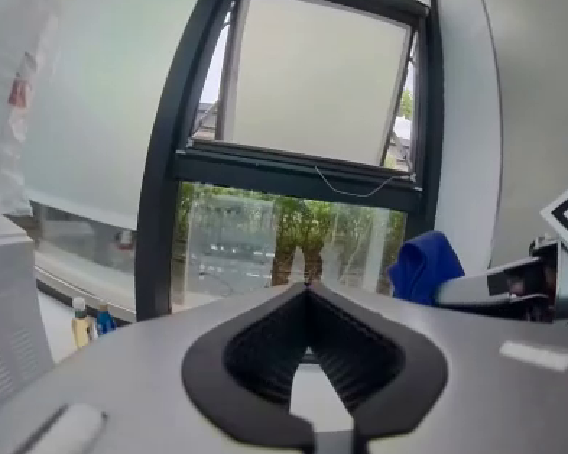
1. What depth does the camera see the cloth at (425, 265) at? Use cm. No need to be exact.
It's roughly 19cm from the lens.
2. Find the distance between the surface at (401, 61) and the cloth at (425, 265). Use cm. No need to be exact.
Around 100cm.
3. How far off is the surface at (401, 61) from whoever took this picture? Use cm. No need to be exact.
It's roughly 71cm from the lens.
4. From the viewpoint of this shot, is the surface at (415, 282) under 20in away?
yes
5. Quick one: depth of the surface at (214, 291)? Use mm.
Looks like 902mm.
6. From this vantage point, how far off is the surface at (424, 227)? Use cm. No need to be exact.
Roughly 68cm from the viewpoint.
